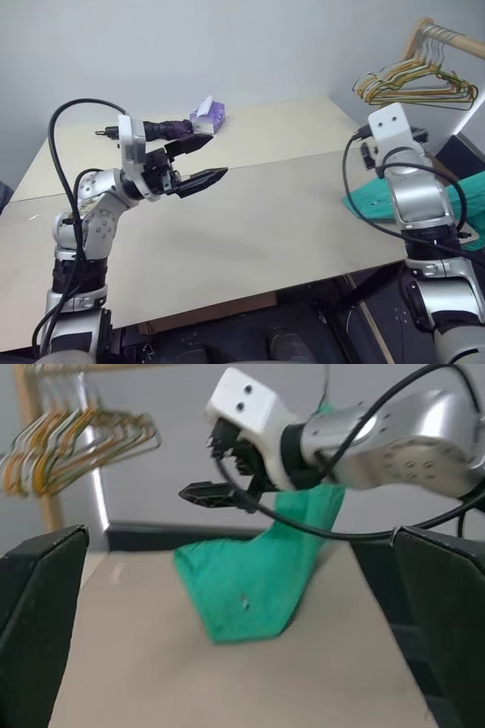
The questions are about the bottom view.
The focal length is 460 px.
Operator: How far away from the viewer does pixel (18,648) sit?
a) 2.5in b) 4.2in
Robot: a
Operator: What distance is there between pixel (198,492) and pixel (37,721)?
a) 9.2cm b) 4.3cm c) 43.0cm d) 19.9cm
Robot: c
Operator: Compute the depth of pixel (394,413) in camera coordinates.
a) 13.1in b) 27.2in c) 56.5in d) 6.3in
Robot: a
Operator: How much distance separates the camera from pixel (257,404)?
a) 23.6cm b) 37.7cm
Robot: b
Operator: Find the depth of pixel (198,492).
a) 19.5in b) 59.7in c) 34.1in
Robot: a
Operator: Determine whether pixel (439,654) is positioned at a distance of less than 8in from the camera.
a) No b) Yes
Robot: b
